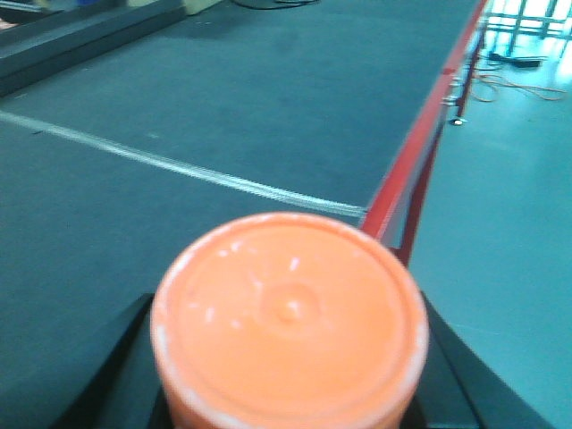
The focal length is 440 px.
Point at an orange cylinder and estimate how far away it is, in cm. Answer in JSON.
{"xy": [288, 313], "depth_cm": 8.9}
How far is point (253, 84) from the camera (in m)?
1.036
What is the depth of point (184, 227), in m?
0.628
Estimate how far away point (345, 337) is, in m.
0.086
